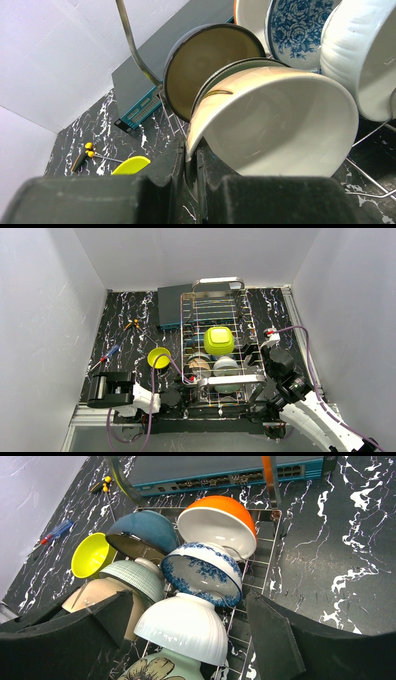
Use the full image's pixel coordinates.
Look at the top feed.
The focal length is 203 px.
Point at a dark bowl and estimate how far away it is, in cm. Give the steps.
Position in the image: (210, 65)
Edges: (166, 94), (245, 28)
Size in pixels = sqrt((245 - 166)**2 + (94 - 28)**2) = 103 px
True size ~ 10.7 cm
Distance from the camera = focal length * true size / size in pixels = 203 * 10.7 / 103 = 21.1 cm
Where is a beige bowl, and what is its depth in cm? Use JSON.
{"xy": [280, 125], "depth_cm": 16.4}
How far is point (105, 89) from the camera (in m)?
0.721
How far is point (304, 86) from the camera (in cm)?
13.5
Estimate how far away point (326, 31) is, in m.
0.148
